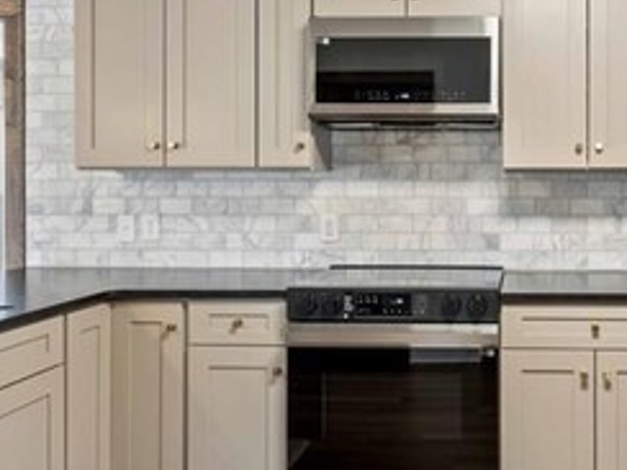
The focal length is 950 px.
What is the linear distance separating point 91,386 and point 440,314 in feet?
4.06

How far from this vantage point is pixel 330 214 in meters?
4.19

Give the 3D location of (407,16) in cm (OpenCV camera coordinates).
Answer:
(37, -87, 376)

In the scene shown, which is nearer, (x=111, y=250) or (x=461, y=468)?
(x=461, y=468)

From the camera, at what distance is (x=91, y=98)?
13.5ft

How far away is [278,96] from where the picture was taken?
12.9 feet

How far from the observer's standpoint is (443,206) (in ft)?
13.3

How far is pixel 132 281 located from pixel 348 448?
108cm

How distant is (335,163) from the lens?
13.7 ft

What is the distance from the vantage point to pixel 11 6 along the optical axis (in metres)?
4.55

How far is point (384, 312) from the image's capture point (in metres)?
3.45

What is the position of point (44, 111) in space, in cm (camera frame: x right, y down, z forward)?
(-114, -55, 443)

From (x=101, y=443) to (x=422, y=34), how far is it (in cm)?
189

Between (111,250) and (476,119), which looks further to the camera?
(111,250)

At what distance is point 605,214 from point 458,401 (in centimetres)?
111

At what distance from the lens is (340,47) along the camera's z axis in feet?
12.2

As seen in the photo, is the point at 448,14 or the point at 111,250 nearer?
the point at 448,14

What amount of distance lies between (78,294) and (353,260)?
116cm

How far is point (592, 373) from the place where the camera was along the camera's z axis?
3.35 metres

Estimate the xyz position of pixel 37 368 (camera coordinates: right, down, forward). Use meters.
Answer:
(-0.82, 0.40, 3.19)

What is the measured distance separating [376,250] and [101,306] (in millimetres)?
1128
